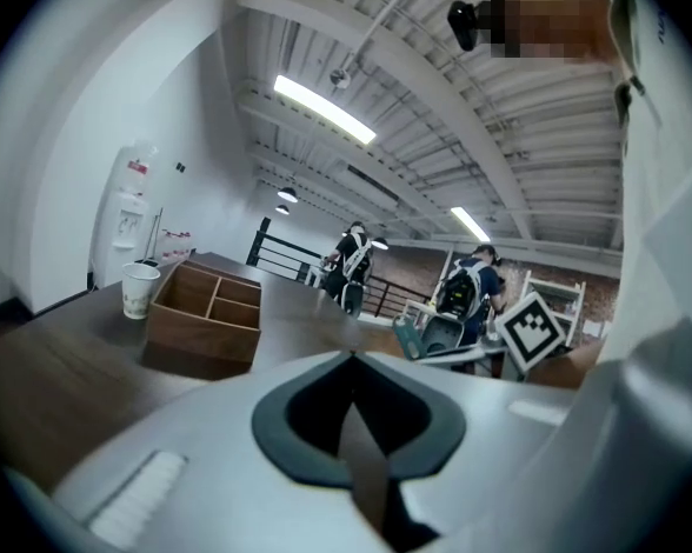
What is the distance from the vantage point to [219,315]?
0.276 metres

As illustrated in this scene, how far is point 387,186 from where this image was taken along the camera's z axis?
114.36 inches

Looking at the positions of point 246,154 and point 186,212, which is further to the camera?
point 246,154

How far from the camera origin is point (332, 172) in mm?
3581

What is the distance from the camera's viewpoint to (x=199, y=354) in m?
0.221

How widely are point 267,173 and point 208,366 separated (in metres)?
5.398

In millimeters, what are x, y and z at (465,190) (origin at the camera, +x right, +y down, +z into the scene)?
(1973, -1418, 2417)

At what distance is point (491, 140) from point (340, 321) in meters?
2.333

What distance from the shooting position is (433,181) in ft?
8.604

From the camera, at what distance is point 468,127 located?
3.836 feet

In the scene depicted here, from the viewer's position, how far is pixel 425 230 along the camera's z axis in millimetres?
4168

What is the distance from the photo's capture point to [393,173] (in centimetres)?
281.0

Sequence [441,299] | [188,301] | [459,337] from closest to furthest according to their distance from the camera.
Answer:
1. [188,301]
2. [459,337]
3. [441,299]

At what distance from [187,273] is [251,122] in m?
3.876

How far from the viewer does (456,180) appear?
7.599 ft

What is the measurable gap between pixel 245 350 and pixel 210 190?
3418mm

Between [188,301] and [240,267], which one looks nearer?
[188,301]

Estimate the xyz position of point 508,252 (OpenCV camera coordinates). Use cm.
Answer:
(328.4, -45.8, 281.3)

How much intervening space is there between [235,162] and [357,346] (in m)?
4.069

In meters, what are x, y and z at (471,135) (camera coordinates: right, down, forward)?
(1.218, -1.359, 1.217)

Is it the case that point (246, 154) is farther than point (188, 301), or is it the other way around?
point (246, 154)

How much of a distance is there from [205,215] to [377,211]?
155.58 inches

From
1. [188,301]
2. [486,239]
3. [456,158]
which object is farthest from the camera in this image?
[486,239]
